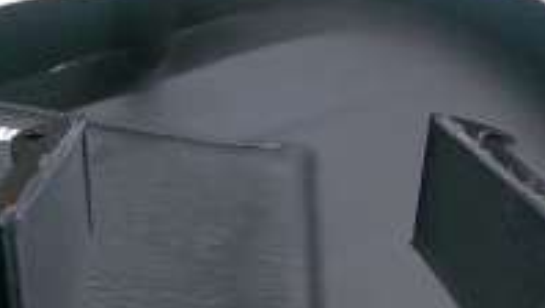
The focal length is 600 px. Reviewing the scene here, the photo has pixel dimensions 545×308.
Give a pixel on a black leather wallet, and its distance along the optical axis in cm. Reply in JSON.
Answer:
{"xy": [172, 292], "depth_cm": 14.1}

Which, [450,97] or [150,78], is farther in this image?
[450,97]

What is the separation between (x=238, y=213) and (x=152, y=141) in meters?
0.033

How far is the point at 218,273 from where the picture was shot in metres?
0.148

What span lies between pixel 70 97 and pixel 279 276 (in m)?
0.090

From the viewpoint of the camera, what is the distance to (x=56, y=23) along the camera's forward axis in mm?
178

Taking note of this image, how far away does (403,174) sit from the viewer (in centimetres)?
20.9

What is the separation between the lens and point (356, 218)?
0.626ft

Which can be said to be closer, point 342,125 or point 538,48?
point 342,125

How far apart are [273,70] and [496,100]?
9.2 centimetres

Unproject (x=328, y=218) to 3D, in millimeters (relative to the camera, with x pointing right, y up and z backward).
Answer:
(17, -20, -188)

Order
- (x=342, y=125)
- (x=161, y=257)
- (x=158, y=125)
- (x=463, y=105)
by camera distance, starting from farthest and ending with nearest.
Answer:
(x=463, y=105) → (x=342, y=125) → (x=158, y=125) → (x=161, y=257)

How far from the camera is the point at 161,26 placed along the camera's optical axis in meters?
0.195

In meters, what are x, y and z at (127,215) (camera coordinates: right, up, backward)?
(-0.038, -0.016, -0.151)

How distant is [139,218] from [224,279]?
0.027 m

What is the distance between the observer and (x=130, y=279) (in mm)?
140

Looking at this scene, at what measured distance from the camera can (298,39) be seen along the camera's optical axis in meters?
0.241

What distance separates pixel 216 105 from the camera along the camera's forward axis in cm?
20.5
